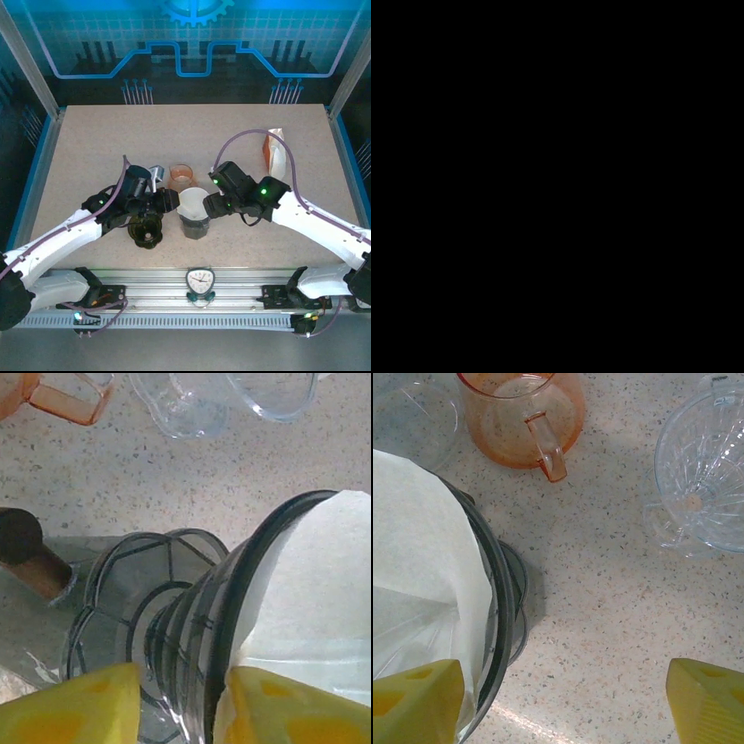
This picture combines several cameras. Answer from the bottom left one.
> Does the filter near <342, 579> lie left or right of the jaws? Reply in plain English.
Compared with the jaws, the filter near <342, 579> is off to the right.
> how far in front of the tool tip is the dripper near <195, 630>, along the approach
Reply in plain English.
The axial distance from the jaws to the dripper near <195, 630> is 1.7 centimetres.
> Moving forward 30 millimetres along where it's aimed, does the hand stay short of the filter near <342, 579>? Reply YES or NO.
YES
